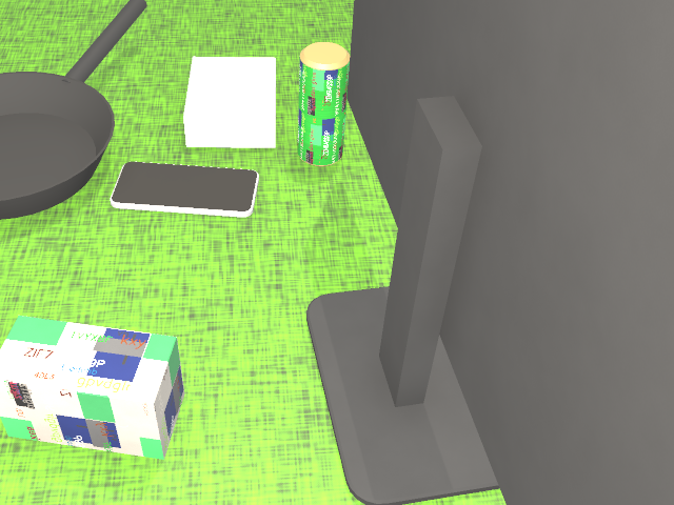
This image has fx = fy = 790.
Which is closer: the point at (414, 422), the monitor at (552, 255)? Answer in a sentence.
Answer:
Measured from the camera, the closer of the point at (414, 422) and the monitor at (552, 255) is the monitor at (552, 255).
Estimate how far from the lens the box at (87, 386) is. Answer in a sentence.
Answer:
From where the picture was taken, the box at (87, 386) is about 582 millimeters away.
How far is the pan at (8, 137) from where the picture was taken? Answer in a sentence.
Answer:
Seen from the camera, the pan at (8, 137) lies at a depth of 911 millimeters.
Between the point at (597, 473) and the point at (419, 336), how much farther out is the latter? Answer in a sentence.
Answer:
Measured from the camera, the point at (419, 336) sits behind the point at (597, 473) by 215 millimeters.
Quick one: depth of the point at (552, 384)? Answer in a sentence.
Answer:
Measured from the camera, the point at (552, 384) is 428 millimeters away.
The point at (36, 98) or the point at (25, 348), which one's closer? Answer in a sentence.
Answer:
In the comparison between the point at (25, 348) and the point at (36, 98), the closer to the camera is the point at (25, 348).
